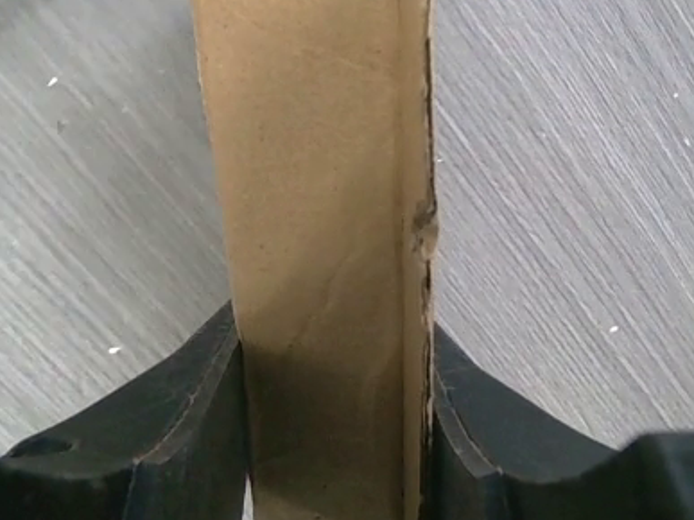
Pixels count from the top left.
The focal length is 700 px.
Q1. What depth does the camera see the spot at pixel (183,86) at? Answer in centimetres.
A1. 25 cm

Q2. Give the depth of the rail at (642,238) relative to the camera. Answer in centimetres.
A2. I don't see any rail in this image.

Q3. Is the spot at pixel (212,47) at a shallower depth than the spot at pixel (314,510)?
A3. Yes

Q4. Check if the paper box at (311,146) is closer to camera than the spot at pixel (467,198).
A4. Yes

